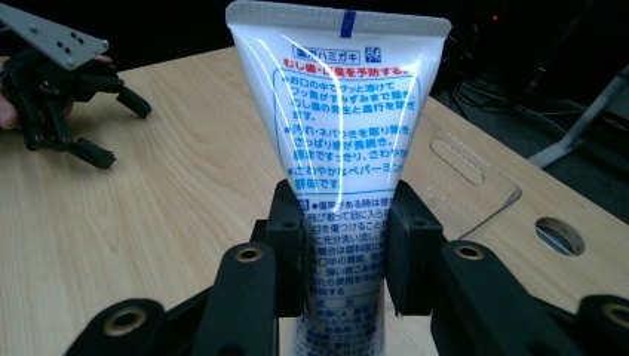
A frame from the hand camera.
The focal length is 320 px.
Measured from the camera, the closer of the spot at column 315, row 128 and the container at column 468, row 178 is the spot at column 315, row 128.
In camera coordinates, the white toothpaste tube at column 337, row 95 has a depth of 83 mm.
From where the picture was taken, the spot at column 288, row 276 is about 76 mm away.
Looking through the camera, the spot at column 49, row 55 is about 291 mm away.
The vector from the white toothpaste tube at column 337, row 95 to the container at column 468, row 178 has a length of 217 mm.
